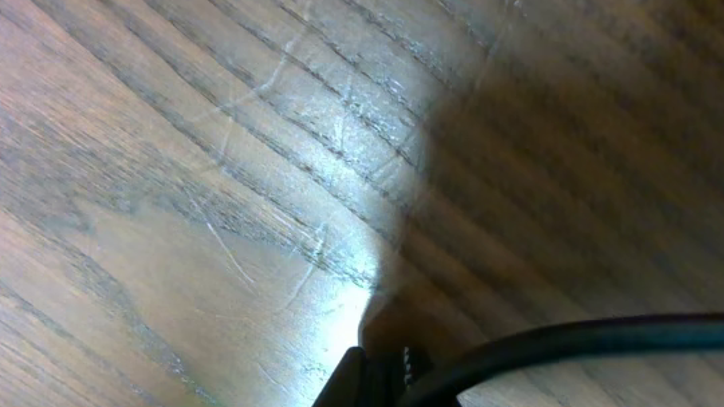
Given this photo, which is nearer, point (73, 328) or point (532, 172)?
point (532, 172)

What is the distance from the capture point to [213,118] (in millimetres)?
83

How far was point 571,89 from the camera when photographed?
63 millimetres

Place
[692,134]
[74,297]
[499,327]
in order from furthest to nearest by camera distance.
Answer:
[74,297], [499,327], [692,134]

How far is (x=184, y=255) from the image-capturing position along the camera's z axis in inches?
3.92

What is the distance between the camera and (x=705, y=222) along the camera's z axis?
64 mm

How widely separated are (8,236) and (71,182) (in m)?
0.031

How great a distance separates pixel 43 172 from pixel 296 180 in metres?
0.062

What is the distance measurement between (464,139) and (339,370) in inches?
1.86

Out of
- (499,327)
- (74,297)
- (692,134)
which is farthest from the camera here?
(74,297)

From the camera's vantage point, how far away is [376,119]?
74 mm

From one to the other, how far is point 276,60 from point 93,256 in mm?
71

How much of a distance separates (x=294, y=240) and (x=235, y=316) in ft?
0.093

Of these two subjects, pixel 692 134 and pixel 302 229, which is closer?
pixel 692 134

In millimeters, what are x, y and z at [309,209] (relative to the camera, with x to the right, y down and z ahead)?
(-10, 1, 85)

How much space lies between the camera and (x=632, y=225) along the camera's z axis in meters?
0.068

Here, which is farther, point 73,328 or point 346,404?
point 73,328

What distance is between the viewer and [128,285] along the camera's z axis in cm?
10.9

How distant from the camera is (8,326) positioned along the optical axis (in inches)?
5.15

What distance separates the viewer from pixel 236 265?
96 mm

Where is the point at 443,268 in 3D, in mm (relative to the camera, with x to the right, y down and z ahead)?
(15, 12, 81)

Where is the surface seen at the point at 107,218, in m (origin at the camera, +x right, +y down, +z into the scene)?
(-0.057, 0.004, 0.102)

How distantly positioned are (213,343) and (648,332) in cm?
9.5
